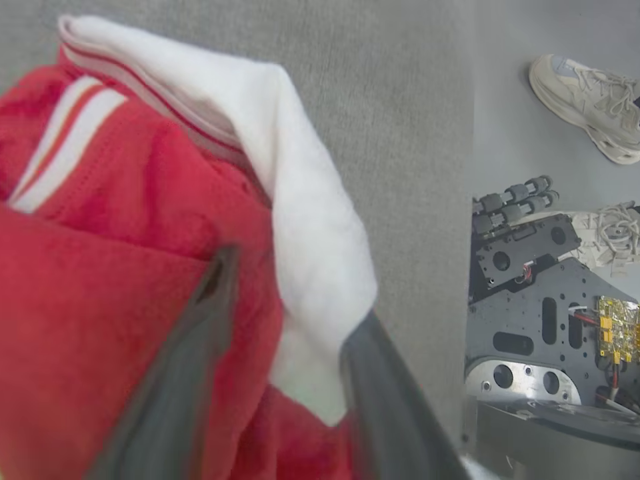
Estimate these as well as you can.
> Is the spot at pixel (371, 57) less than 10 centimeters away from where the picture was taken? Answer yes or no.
No.
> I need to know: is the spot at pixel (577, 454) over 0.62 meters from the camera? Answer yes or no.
No.
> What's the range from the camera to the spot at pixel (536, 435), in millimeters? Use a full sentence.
The spot at pixel (536, 435) has a depth from the camera of 324 millimeters.
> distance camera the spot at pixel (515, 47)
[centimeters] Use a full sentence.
The distance between the lens and the spot at pixel (515, 47) is 67.7 centimeters.
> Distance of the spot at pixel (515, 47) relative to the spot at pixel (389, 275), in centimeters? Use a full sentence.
Measured point to point, the spot at pixel (389, 275) and the spot at pixel (515, 47) are 76.1 centimeters apart.
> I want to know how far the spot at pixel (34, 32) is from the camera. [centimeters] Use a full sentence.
From where the picture was taken, the spot at pixel (34, 32) is about 11.6 centimeters away.
